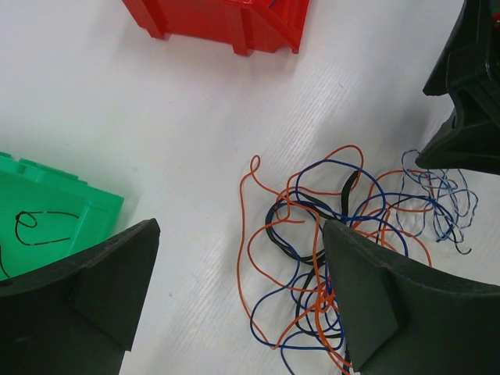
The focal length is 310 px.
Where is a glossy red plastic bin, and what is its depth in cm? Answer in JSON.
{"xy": [261, 25], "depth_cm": 25.8}
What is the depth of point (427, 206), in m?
0.271
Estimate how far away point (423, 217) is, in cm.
27.0
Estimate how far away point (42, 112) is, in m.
0.317
